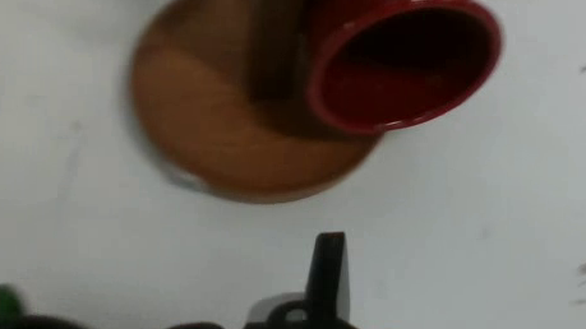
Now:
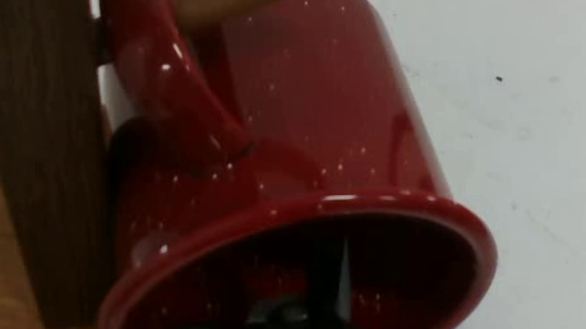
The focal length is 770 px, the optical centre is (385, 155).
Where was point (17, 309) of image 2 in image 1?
[233, 90]
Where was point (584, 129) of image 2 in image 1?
out of view
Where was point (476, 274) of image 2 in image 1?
[494, 50]
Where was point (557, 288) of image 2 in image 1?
[548, 89]
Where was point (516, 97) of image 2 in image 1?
out of view
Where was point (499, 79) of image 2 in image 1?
out of view
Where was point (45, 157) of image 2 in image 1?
out of view
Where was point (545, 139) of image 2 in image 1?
out of view
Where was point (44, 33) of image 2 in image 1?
out of view
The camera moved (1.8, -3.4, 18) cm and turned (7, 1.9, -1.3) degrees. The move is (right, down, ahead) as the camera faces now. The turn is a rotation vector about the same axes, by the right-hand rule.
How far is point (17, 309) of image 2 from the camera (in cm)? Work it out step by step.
Same point in image 1: (233, 90)
Lens distortion: small
Without the rotation = (233, 90) rotated by (-7, -1.9, 1.3) degrees = (207, 180)
Disparity in x = 207 − 17 = 190 px
Pixels from centre = 207 − 385 = -178 px
Depth = (focal length × move right − pixels from centre × move ahead) ÷ disparity = (770 × 1.8 − (-178) × 18) ÷ 190 = (1386 − (-3204)) ÷ 190 = 4590 ÷ 190 = 24.2 cm
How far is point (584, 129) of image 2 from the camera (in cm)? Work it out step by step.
Same point in image 1: out of view, so can't triangulate
Estimated depth ≈ 37.0 cm
